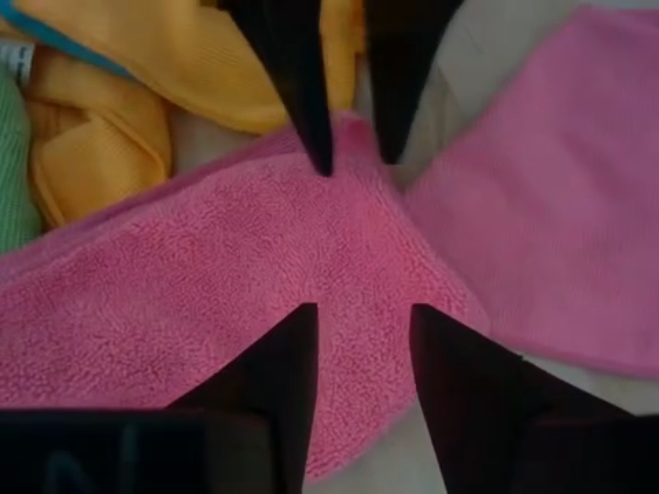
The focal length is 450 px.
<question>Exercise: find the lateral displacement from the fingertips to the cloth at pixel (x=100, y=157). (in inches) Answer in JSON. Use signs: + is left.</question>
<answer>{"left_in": 4.6}</answer>
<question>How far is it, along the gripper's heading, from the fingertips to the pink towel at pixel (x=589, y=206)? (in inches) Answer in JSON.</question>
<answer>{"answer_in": 4.5}</answer>
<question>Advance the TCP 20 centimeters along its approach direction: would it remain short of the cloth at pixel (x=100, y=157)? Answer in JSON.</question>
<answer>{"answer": false}</answer>
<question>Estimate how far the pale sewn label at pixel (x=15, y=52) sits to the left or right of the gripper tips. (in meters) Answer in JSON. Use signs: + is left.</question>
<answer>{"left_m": 0.160}</answer>
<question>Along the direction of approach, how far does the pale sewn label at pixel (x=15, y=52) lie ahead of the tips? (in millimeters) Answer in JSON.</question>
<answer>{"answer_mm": 131}</answer>
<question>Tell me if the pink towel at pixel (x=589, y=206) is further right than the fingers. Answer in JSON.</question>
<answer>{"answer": true}</answer>
